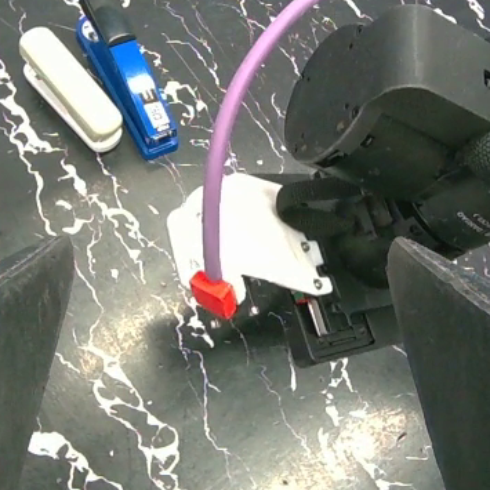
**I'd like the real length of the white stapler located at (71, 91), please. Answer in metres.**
0.11 m.

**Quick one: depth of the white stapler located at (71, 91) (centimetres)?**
41 cm.

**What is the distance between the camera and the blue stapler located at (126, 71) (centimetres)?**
43 cm.

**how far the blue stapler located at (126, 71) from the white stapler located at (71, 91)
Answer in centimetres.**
5 cm.

